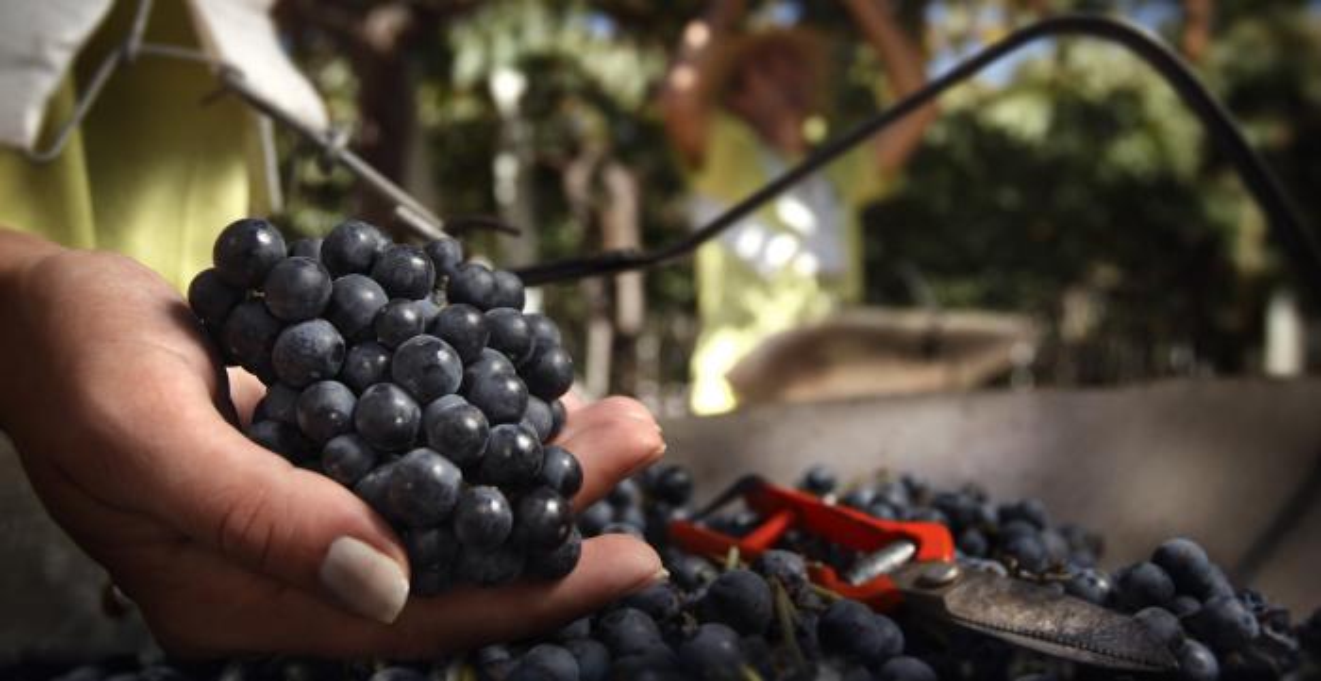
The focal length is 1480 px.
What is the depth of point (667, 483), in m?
0.57
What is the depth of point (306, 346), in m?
0.37
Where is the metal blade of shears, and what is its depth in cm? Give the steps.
Location: (1033, 617)
Endpoints: (893, 576), (1172, 659)
Size in the image = √((1172 - 893)² + (659 - 576)²) = 291 px
Actual size ≈ 7.8 cm
Distance from the camera = focal length · actual size / size in the image = 1480 · 7.8 / 291 = 39.7 cm
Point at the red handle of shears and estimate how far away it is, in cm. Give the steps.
Location: (818, 525)
Endpoints: (674, 521), (953, 555)
Size in the image = √((953 - 674)² + (555 - 521)²) = 281 px
Actual size ≈ 9.5 cm
Distance from the camera = focal length · actual size / size in the image = 1480 · 9.5 / 281 = 50.0 cm
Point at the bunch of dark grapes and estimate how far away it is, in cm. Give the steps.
Location: (404, 389)
Endpoints: (227, 227), (578, 551)
Size in the image = √((578 - 227)² + (551 - 227)²) = 478 px
Actual size ≈ 12.2 cm
Distance from the camera = focal length · actual size / size in the image = 1480 · 12.2 / 478 = 37.8 cm
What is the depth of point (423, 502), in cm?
35.3
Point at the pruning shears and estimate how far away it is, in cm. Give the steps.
Location: (927, 578)
Endpoints: (674, 521), (1176, 664)
Size in the image = √((1176 - 674)² + (664 - 521)²) = 522 px
Actual size ≈ 15.0 cm
Distance from the camera = focal length · actual size / size in the image = 1480 · 15.0 / 522 = 42.5 cm
